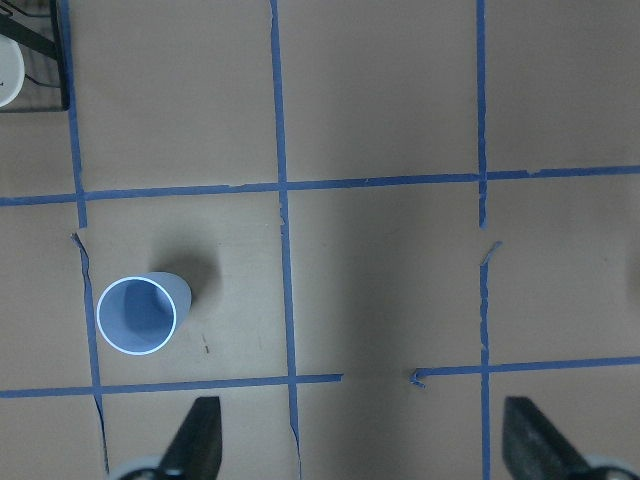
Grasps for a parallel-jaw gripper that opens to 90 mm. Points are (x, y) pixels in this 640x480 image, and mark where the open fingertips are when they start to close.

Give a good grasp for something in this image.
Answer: [[119, 275], [169, 345]]

